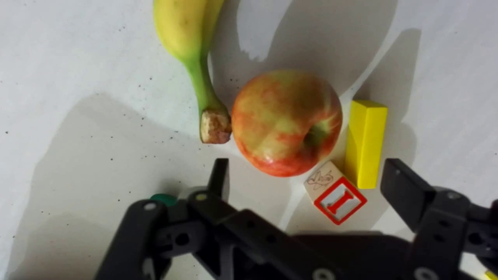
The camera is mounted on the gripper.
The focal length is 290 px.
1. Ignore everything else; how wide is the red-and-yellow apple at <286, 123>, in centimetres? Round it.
7
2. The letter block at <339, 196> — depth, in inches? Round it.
8
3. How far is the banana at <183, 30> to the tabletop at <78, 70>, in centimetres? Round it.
9
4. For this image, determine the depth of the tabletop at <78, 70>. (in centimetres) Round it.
20
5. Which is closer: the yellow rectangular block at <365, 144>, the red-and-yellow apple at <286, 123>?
red-and-yellow apple
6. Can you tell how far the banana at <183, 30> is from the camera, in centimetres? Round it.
17
